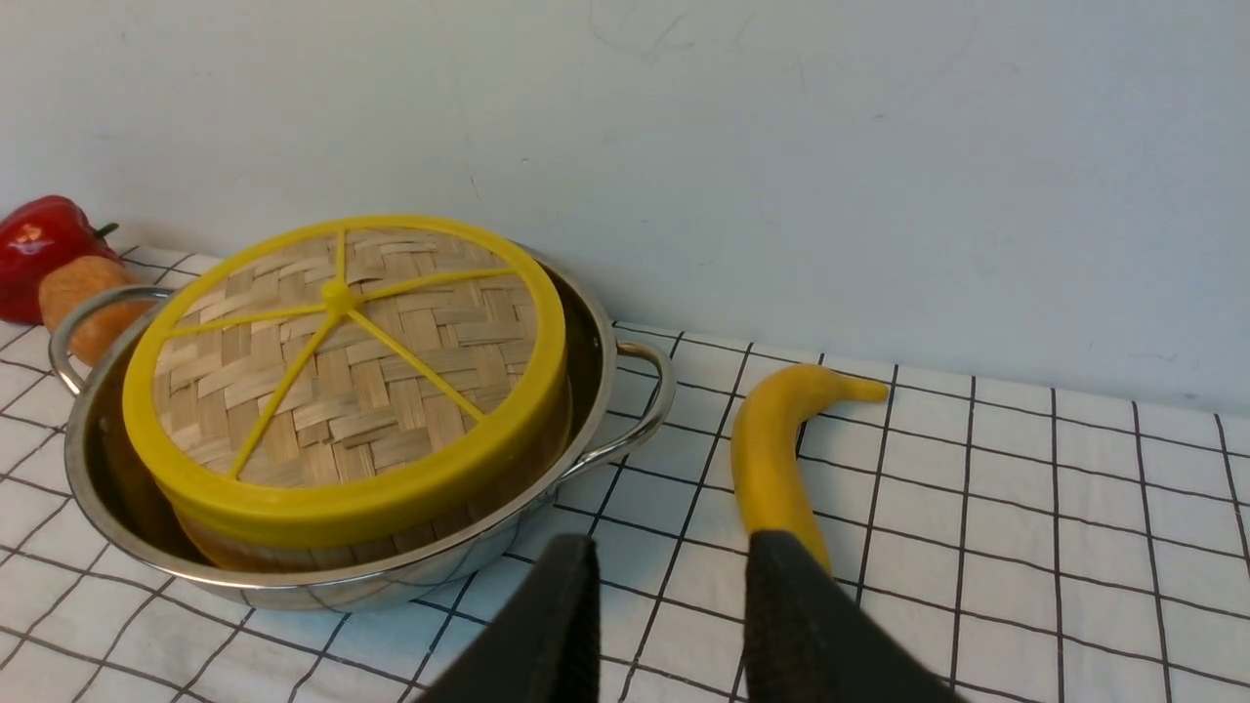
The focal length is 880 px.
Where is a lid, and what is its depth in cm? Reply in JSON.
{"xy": [345, 374], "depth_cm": 42.9}
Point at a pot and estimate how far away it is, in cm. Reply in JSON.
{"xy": [110, 479], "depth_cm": 43.2}
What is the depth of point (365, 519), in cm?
39.4
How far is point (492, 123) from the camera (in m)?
0.55
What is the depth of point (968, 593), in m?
0.45
